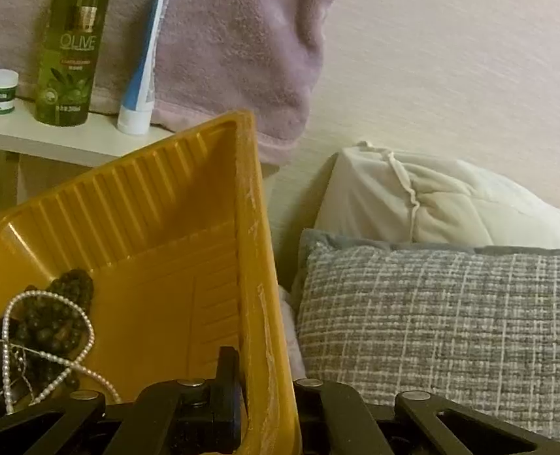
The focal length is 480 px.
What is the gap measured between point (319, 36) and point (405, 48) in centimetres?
10.8

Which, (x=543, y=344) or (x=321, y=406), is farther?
(x=543, y=344)

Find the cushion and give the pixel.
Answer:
(541, 333)

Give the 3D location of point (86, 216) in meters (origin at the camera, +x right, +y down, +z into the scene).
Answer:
(-0.137, -0.008, 0.328)

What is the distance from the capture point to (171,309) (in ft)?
0.84

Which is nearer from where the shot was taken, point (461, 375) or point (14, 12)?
point (461, 375)

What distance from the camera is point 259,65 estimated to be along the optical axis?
40.0cm

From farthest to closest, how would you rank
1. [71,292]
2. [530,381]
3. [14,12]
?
[14,12], [71,292], [530,381]

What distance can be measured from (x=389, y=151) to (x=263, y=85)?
5.27 inches

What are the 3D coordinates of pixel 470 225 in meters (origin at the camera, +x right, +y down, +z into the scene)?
(0.158, -0.002, 0.382)

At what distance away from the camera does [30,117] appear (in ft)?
1.20

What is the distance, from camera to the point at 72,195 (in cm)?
32.3

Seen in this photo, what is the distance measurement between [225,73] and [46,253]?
21.0 centimetres

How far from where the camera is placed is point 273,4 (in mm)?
373

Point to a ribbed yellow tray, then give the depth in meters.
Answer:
(143, 221), 0.331 meters

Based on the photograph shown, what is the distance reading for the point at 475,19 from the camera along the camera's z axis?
0.44 metres

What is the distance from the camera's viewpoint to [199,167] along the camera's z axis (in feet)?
1.05

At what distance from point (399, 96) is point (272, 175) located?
155 millimetres

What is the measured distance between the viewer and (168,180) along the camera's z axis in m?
0.32
